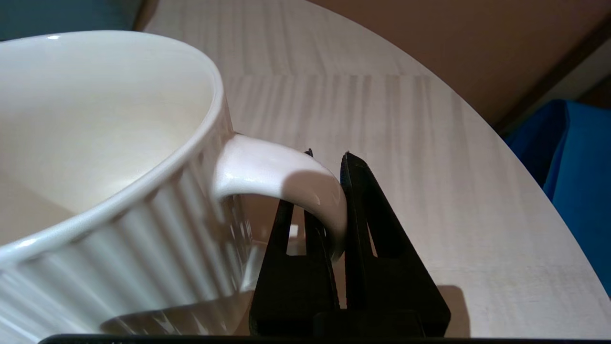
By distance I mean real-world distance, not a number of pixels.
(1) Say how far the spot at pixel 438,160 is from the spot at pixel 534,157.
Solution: 30 centimetres
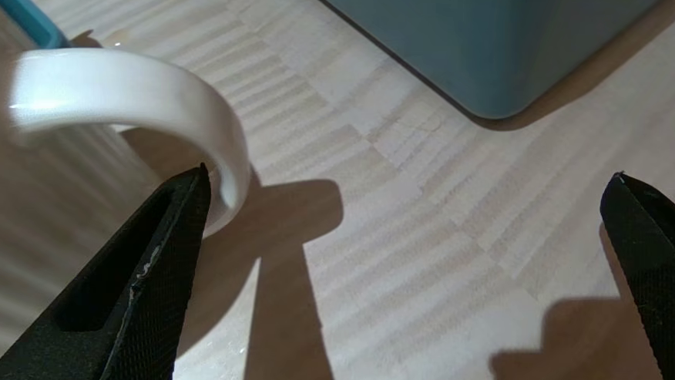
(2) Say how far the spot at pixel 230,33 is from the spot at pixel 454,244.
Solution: 13 centimetres
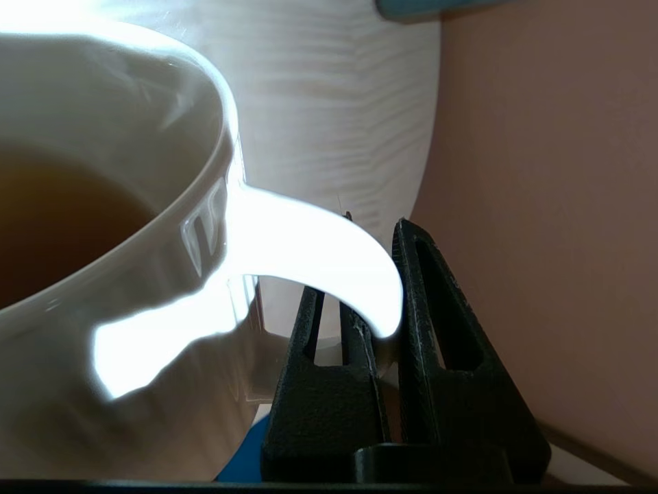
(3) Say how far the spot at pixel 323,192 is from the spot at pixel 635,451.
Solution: 47 centimetres
